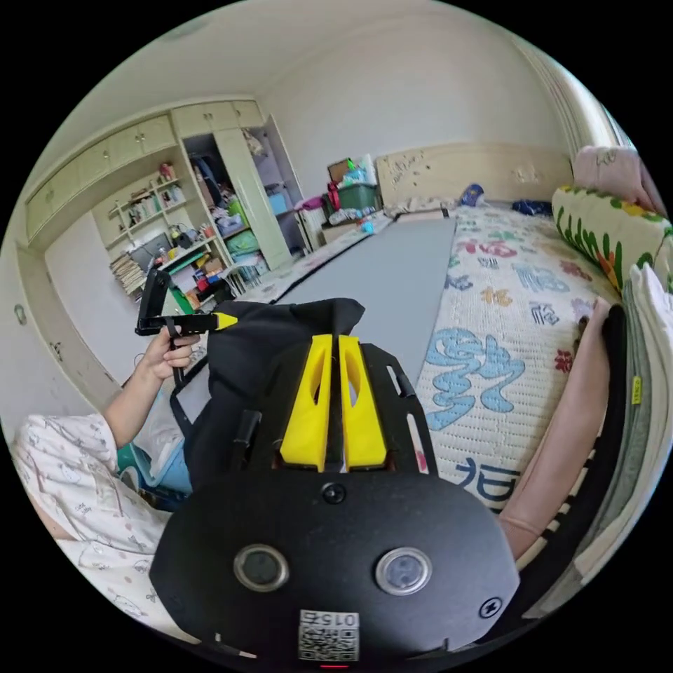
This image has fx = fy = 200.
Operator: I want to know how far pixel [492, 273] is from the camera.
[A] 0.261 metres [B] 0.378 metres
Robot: [B] 0.378 metres
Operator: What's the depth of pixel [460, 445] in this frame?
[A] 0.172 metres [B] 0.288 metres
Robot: [A] 0.172 metres
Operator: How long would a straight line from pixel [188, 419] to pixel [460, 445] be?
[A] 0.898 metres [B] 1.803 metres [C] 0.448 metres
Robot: [C] 0.448 metres
